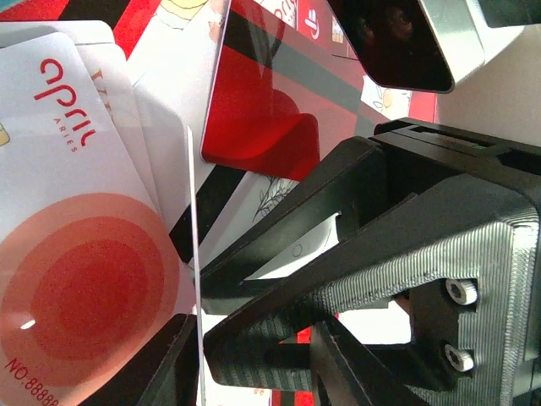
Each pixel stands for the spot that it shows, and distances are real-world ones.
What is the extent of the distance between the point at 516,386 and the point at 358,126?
0.121m

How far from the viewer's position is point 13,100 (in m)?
0.075

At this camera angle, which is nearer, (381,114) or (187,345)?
(187,345)

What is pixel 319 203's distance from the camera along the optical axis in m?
0.124

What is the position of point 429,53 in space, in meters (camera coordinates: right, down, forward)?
(0.040, -0.038, 0.094)

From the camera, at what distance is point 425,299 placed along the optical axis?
0.328 ft

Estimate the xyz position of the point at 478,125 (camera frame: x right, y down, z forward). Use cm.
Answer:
(7.2, -2.7, 13.1)

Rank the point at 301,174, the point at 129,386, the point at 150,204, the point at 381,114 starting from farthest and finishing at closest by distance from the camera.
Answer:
the point at 381,114, the point at 301,174, the point at 150,204, the point at 129,386

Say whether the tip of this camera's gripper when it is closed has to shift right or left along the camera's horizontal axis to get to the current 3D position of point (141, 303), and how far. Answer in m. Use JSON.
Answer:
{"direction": "left", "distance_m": 0.034}

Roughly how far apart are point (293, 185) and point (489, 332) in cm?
8.3

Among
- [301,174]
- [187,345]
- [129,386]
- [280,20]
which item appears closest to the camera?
[129,386]

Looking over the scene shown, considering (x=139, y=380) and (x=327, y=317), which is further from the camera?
(x=327, y=317)

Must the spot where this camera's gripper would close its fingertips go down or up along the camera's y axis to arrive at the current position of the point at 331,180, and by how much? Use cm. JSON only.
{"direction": "up", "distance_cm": 4.2}

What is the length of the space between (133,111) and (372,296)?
77 millimetres

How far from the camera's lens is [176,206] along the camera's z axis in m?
0.110

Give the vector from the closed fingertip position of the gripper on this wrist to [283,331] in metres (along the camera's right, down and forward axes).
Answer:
(0.007, -0.001, -0.001)

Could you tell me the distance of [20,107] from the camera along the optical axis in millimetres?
76

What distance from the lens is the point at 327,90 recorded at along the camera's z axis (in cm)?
15.8

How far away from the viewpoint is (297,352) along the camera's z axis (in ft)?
0.343

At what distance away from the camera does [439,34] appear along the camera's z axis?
87 millimetres

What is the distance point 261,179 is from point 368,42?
0.057 m

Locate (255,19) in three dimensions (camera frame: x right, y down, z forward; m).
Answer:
(-0.005, -0.062, 0.123)

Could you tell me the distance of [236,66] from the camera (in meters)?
0.119

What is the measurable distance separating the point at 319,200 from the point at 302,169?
32mm

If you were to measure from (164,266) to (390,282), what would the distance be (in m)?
0.065

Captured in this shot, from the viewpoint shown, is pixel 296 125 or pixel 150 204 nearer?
pixel 150 204

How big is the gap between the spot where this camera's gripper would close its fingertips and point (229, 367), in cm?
1.4
